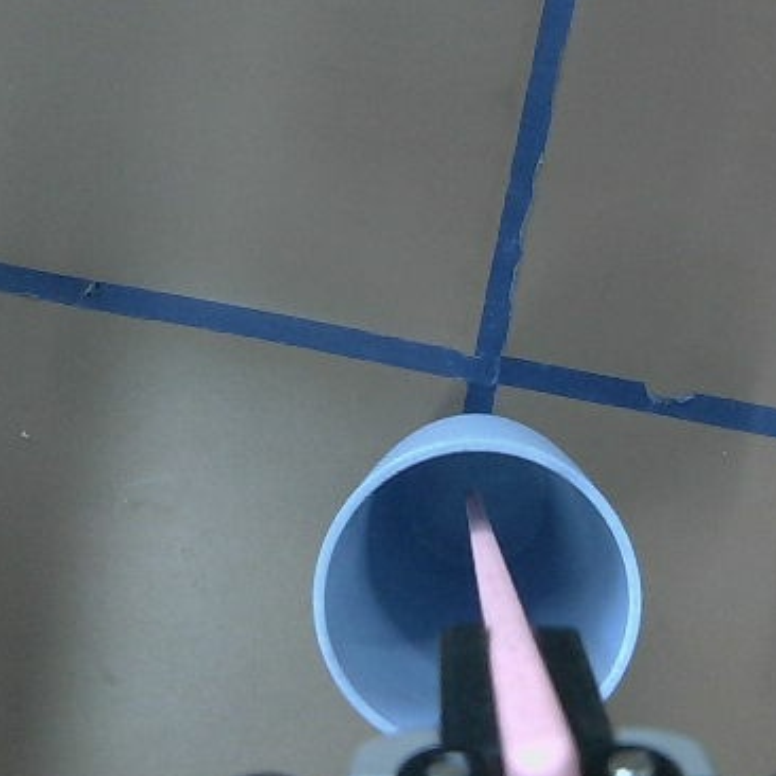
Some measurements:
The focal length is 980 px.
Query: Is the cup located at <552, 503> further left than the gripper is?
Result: no
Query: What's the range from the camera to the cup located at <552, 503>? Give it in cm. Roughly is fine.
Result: 33 cm
